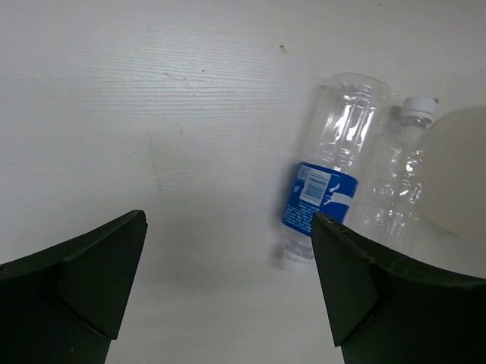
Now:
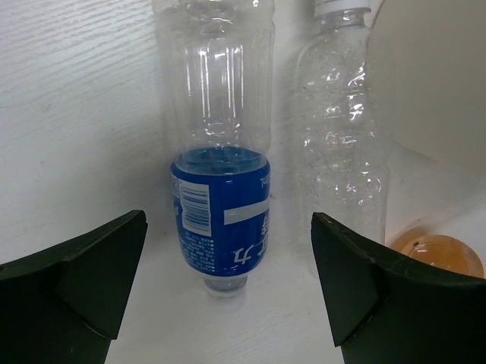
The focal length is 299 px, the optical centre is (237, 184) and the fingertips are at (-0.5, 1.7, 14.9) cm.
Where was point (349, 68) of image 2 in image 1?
[406, 150]
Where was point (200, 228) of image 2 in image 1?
[313, 200]
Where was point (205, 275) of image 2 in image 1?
[299, 236]
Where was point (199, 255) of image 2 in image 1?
[304, 218]
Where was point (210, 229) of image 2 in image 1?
[320, 201]
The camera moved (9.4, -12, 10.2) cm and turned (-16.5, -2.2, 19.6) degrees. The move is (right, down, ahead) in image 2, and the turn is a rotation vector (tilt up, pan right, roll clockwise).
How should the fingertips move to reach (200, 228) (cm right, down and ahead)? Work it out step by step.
In image 1: (313, 200)
Lens distortion: small
Without the rotation = (313, 200) rotated by (16.5, 2.2, -19.6) degrees = (314, 84)
Parallax in y = 84 − 228 = -144 px
Pixels from centre = 84 − 184 = -100 px
Depth = (focal length × move down − pixels from centre × move ahead) ÷ parallax = (299 × (-12) − (-100) × 10.2) ÷ (-144) = (-3588 − (-1020)) ÷ (-144) = -2568 ÷ (-144) = 17.8 cm
Right of the camera = (x − centre x) × depth ÷ focal length = (200 − 237) × 17.8 ÷ 299 = -2.2 cm
Down from the camera = (y − centre y) × depth ÷ focal length = (228 − 184) × 17.8 ÷ 299 = 2.6 cm
From the fingertips = (right, down, depth) − fingertips = (-2.2, 2.6, 17.8) − (-0.5, 1.7, 14.9) = (-1.7, 0.9, 2.9) cm
Would the fingertips close on that exact spot? no
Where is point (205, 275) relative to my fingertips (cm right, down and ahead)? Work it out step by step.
In image 1: (299, 236)
Lens distortion: small
Without the rotation = (299, 236) rotated by (16.5, 2.2, -19.6) degrees = (310, 125)
Parallax in y = 125 − 275 = -150 px
Pixels from centre = 125 − 184 = -59 px
Depth = (focal length × move down − pixels from centre × move ahead) ÷ parallax = (299 × (-12) − (-59) × 10.2) ÷ (-150) = (-3588 − (-601.8)) ÷ (-150) = -2986.2 ÷ (-150) = 19.9 cm
Right of the camera = (x − centre x) × depth ÷ focal length = (205 − 237) × 19.9 ÷ 299 = -2.1 cm
Down from the camera = (y − centre y) × depth ÷ focal length = (275 − 184) × 19.9 ÷ 299 = 6.1 cm
From the fingertips = (right, down, depth) − fingertips = (-2.1, 6.1, 19.9) − (-0.5, 1.7, 14.9) = (-1.6, 4.4, 5.0) cm
Would the fingertips close on that exact spot? no
